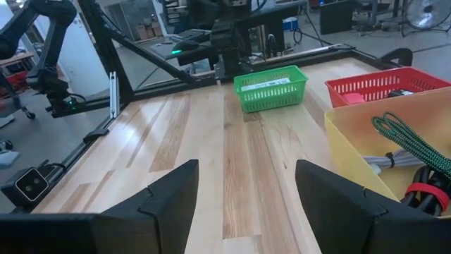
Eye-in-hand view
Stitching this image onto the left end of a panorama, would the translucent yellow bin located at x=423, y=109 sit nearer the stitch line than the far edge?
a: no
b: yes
b

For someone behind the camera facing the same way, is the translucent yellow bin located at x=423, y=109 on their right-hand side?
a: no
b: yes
b

